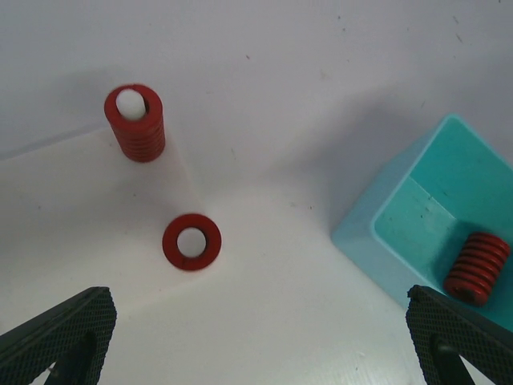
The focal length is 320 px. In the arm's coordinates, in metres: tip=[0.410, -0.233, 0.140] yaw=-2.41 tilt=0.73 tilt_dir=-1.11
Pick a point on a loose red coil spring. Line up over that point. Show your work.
Loose red coil spring: at (477, 267)
Going straight down, the gripper lands at: (216, 291)
Offset right in the image ≈ 0.195 m
Offset up in the image ≈ 0.013 m
Image right, in the arm's axes = (cos(yaw), sin(yaw)) = (cos(-2.41), sin(-2.41)) = (-0.744, -0.668)
Image up, in the arm's axes = (-sin(yaw), cos(yaw)) = (0.668, -0.744)
Move = offset right * image right + offset up * image up = 0.195 * (-0.744, -0.668) + 0.013 * (0.668, -0.744) = (-0.136, -0.140) m
Target = tip + move = (0.410, -0.233) + (-0.136, -0.140) = (0.274, -0.373) m
Length of the move = sqrt((-0.136)^2 + (-0.140)^2) = 0.195 m
Lined up before the move (within 0.02 m)? 0.195 >= 0.02, so no
